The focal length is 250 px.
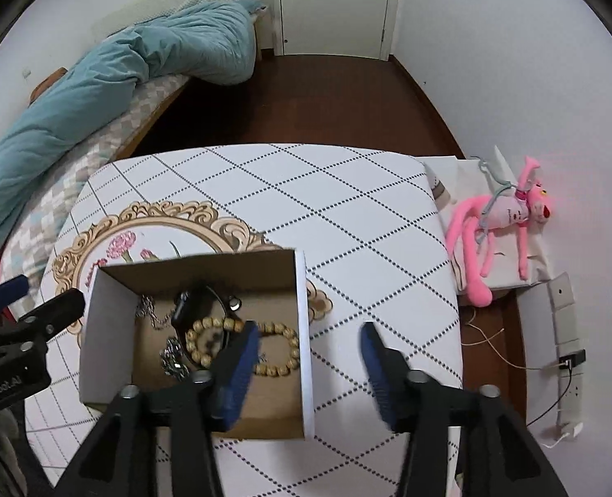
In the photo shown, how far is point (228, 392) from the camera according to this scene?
0.223ft

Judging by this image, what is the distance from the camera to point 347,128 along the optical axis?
3.426 feet

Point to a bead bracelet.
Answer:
(286, 353)

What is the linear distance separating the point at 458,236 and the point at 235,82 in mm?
1141

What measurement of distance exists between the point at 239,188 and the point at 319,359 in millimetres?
208

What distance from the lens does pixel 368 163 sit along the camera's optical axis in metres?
0.307

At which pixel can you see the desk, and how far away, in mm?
[351,214], 267 mm

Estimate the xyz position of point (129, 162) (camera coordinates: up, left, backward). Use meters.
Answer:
(0.149, 0.294, -0.331)

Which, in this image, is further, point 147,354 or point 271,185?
point 271,185

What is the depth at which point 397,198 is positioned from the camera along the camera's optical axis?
278 millimetres

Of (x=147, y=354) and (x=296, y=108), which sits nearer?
(x=147, y=354)

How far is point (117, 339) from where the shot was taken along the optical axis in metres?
0.172

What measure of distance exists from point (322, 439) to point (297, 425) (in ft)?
0.126

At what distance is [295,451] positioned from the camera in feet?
0.511

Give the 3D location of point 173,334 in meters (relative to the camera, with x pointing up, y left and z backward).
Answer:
(-0.078, 0.124, -0.202)

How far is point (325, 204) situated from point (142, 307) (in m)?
0.222

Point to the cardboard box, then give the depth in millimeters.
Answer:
(105,312), 163 millimeters

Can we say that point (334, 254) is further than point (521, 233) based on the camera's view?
No

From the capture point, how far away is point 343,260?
0.240 metres

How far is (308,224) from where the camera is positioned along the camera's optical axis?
0.261 meters
